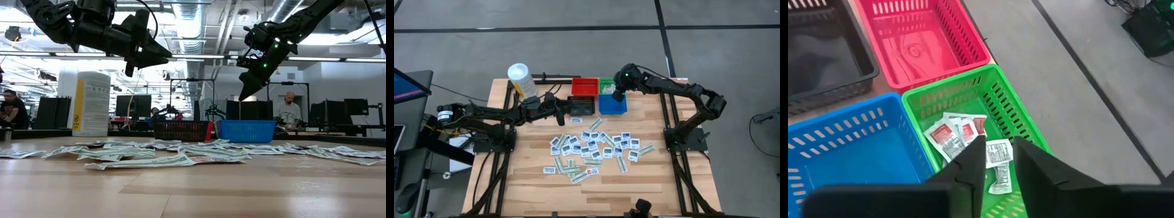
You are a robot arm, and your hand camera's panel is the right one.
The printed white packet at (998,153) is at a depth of 23.2 cm.
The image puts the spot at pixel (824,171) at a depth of 18.7 cm.
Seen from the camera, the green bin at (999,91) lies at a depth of 23.3 cm.
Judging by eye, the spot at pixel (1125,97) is 162.9 cm from the camera.
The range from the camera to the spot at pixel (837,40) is 23.9 cm.
